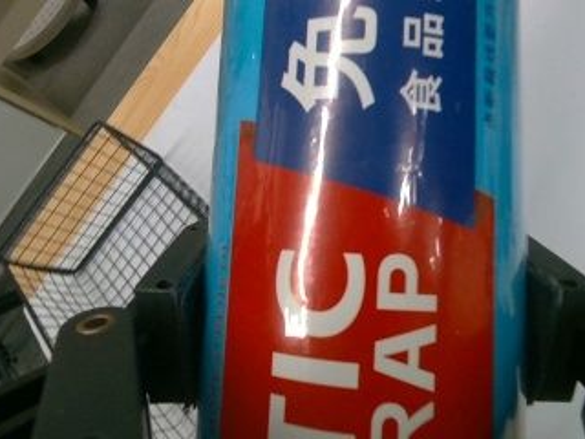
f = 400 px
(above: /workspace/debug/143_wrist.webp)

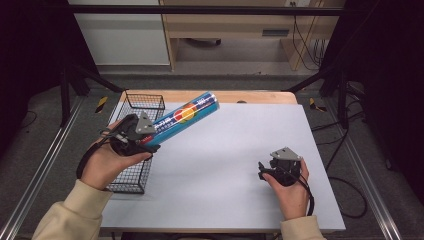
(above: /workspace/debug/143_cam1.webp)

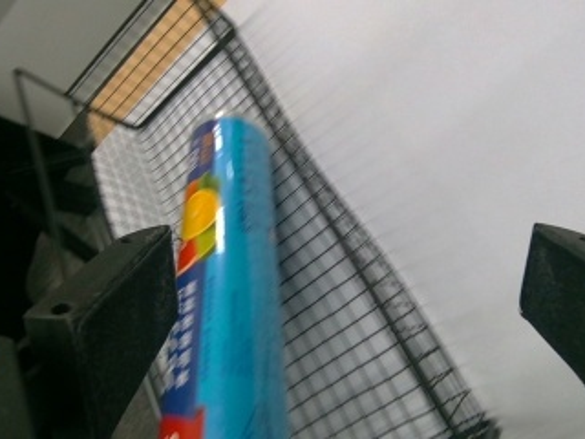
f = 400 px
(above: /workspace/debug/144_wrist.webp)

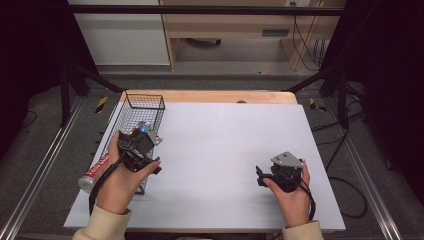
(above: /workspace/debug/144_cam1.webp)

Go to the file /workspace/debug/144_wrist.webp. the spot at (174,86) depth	37.5 cm
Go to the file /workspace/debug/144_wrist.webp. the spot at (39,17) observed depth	99.1 cm
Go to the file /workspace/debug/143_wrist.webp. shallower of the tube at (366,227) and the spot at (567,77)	The tube at (366,227)
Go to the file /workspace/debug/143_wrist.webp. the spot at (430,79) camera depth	6.3 cm
